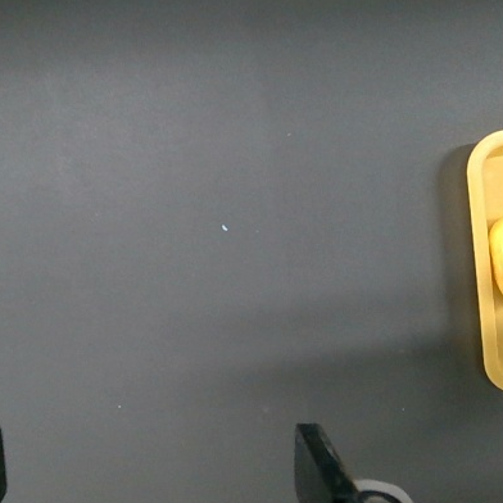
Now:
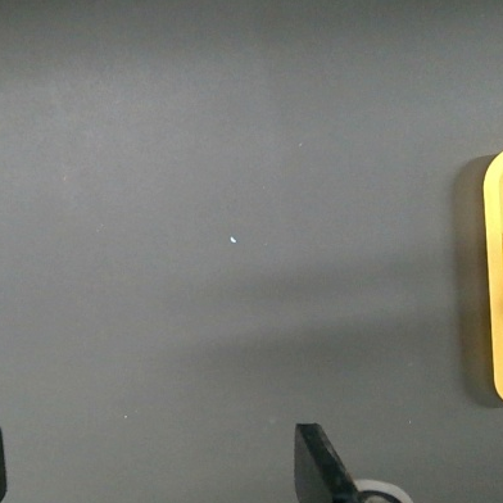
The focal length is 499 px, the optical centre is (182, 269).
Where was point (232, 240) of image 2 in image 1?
[224, 228]
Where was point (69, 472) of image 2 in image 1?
[63, 465]
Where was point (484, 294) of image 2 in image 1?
[472, 280]
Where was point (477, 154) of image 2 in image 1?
[460, 143]
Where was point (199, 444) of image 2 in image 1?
[193, 434]
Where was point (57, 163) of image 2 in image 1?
[52, 154]
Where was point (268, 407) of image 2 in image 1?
[262, 395]
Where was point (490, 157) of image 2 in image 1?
[472, 145]
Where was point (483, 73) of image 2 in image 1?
[463, 65]
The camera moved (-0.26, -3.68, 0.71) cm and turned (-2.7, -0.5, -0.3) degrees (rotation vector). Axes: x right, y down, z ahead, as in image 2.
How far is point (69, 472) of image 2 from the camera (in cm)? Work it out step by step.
In image 1: (63, 465)
Lens distortion: small
Without the rotation = (63, 465) rotated by (2.7, 0.5, 0.3) degrees = (69, 437)
Disparity in y = 437 - 472 = -35 px
Pixels from centre = 437 - 269 = 168 px
Depth = (focal length × move down - pixels from centre × move ahead) / disparity = (499 × (-3.68) - 168 × 0.71) / (-35) = (-1836.32 - 119.28) / (-35) = -1955.6 / (-35) = 55.9 cm
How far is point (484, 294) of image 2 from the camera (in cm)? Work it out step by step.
In image 1: (472, 280)
Lens distortion: small
Without the rotation = (472, 280) rotated by (2.7, 0.5, 0.3) degrees = (478, 258)
Disparity in y = 258 - 294 = -36 px
Pixels from centre = 258 - 269 = -11 px
Depth = (focal length × move down - pixels from centre × move ahead) / disparity = (499 × (-3.68) - (-11) × 0.71) / (-36) = (-1836.32 - (-7.81)) / (-36) = -1828.51 / (-36) = 50.8 cm
